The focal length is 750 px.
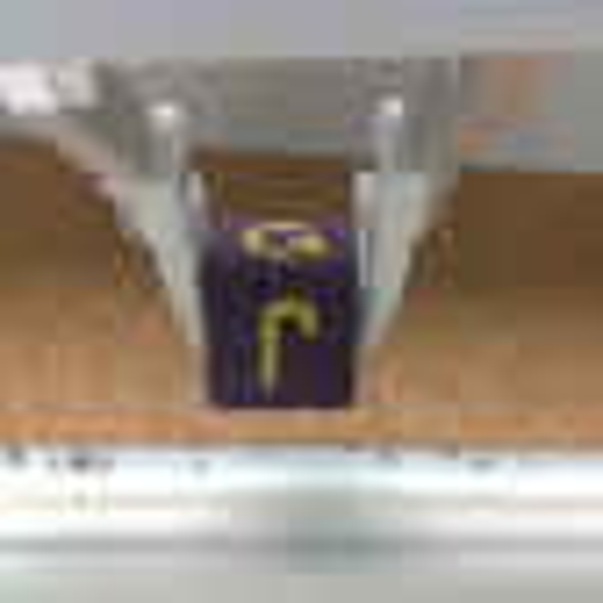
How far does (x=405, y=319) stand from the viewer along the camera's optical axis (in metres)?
0.321

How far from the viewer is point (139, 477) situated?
23.8 cm

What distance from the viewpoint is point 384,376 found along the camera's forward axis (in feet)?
0.927

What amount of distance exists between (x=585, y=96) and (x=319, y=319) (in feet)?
1.319

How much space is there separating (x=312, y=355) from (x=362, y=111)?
34.8 centimetres

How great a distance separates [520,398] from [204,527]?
12.7cm

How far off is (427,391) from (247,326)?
0.125m

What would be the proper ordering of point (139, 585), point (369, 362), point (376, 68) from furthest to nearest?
point (376, 68) → point (369, 362) → point (139, 585)

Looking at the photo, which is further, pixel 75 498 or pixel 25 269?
pixel 25 269

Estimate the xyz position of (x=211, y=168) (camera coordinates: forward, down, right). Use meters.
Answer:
(0.473, -0.084, -0.061)

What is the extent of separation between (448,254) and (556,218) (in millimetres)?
98

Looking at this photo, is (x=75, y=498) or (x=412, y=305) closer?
(x=75, y=498)

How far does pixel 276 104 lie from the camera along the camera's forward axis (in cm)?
48.8

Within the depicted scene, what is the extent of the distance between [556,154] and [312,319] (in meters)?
0.398

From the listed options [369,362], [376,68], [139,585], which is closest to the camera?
[139,585]

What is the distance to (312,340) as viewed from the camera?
172 millimetres

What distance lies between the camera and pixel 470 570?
22.4 cm

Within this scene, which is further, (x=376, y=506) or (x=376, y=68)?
(x=376, y=68)

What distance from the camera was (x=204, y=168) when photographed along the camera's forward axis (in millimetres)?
472

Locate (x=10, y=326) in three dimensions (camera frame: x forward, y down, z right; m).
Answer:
(0.288, 0.009, -0.113)

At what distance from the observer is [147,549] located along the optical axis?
216 mm

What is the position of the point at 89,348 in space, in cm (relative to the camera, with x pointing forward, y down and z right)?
(28.0, 1.7, -8.1)

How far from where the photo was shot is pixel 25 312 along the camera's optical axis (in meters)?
0.298
